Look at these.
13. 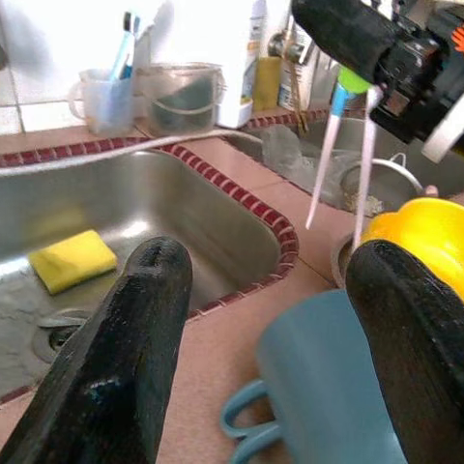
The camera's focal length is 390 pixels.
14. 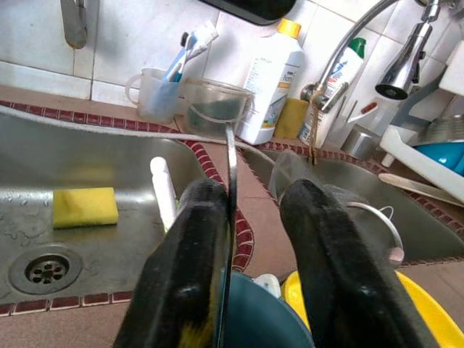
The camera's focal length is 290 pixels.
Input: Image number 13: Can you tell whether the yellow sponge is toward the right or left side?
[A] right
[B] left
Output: [B]
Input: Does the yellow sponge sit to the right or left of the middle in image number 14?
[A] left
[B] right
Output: [A]
